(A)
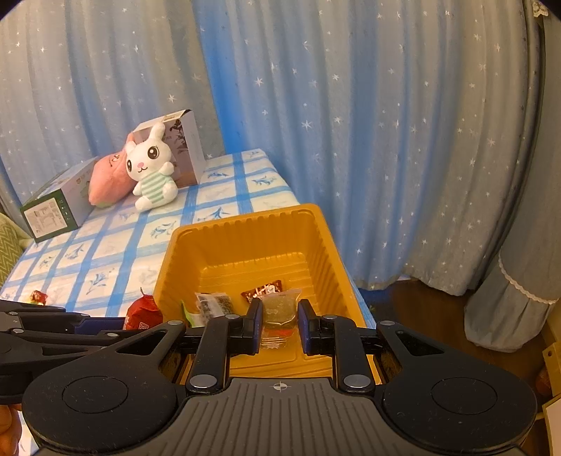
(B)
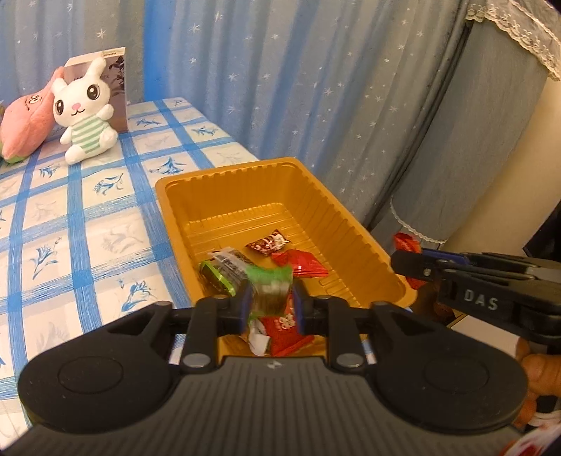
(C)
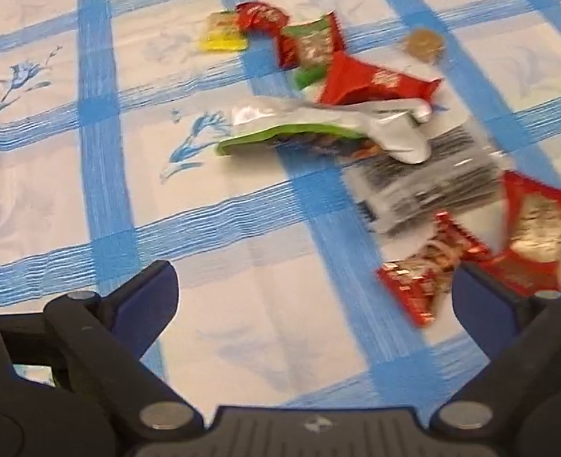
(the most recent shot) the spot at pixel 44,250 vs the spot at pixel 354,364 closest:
The spot at pixel 354,364.
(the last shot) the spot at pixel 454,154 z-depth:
25.4 cm.
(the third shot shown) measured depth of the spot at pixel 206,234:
26.7 cm.
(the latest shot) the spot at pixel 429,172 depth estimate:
24.9 cm.
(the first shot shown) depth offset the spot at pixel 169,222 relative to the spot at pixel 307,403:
45.7 cm.
